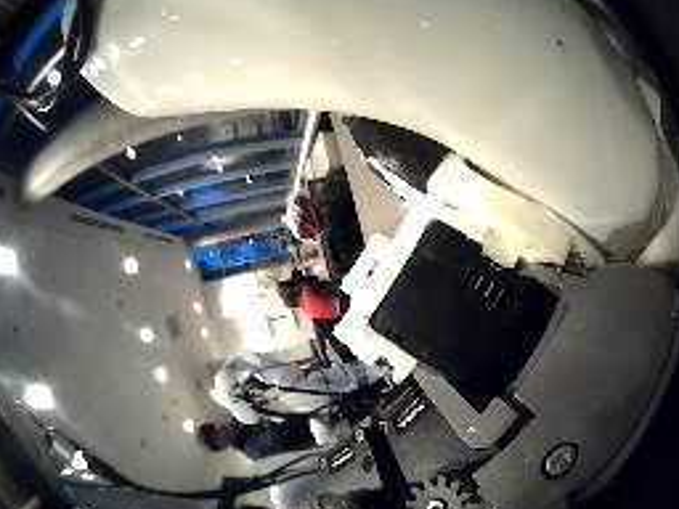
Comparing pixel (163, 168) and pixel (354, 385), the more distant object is pixel (163, 168).
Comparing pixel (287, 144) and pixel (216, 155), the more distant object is pixel (287, 144).
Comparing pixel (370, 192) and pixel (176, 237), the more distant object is pixel (176, 237).
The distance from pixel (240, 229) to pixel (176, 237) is 2.08m.
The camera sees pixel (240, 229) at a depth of 5.92m.
